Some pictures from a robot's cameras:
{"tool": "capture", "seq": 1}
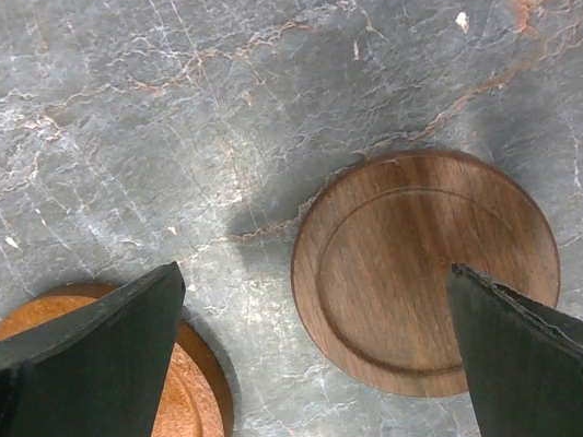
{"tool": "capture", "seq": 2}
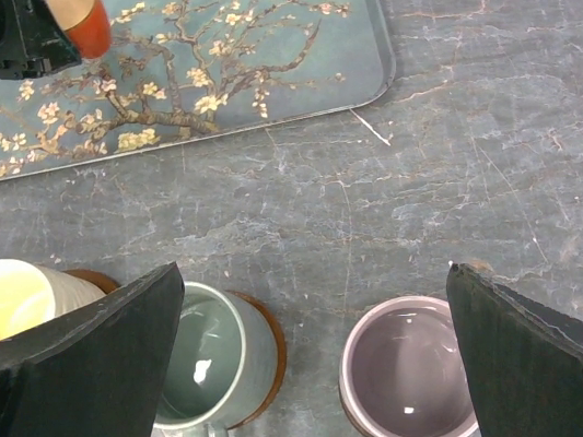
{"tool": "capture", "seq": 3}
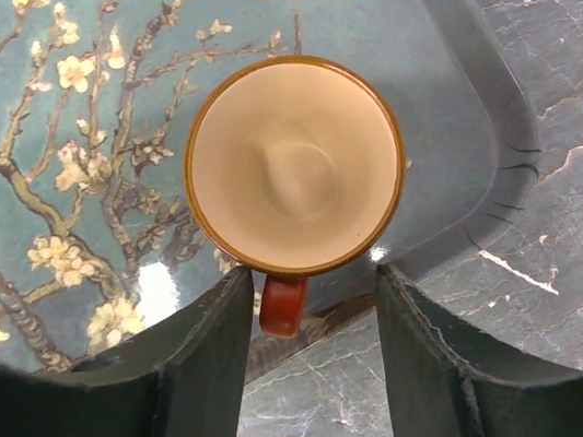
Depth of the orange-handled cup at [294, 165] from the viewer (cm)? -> 14.7
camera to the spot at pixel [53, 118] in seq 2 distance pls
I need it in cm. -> 49.5
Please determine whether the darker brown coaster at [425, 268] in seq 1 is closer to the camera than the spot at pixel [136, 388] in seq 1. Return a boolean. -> False
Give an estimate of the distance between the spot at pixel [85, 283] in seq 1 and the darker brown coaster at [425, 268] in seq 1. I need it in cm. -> 13.4
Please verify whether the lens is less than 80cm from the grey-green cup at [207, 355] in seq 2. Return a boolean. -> True
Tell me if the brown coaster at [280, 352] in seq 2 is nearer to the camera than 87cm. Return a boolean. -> True
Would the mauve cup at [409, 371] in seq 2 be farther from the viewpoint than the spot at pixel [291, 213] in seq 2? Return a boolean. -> False
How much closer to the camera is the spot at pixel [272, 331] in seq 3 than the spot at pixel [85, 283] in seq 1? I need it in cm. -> 4.6
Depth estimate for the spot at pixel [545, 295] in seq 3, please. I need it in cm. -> 18.9
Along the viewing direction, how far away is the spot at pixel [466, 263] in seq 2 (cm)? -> 38.3
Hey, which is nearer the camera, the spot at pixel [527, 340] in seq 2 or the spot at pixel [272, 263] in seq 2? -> spot at pixel [527, 340] in seq 2
